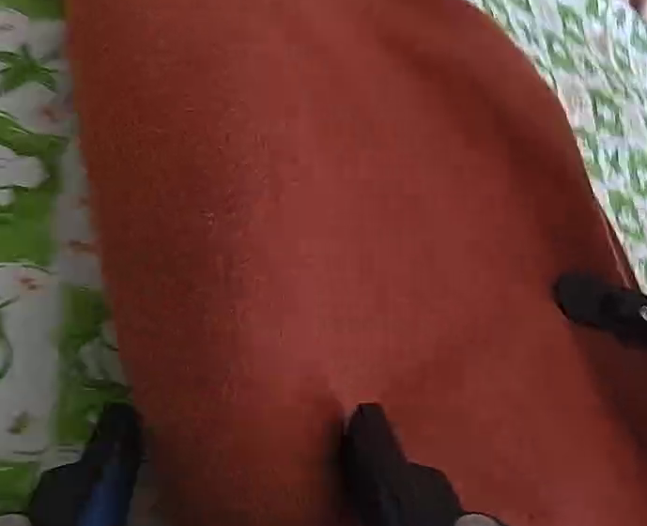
[INFO] depth reading for the surface at <392, 477>: 9.6cm
[INFO] straight-line distance the rust-orange fleece cloth at <309, 163> to the surface at <224, 46>: 4.2cm
[INFO] sensor-to-surface at <416, 214> distance: 19.4cm
[INFO] the rust-orange fleece cloth at <309, 163> observed depth: 16.1cm
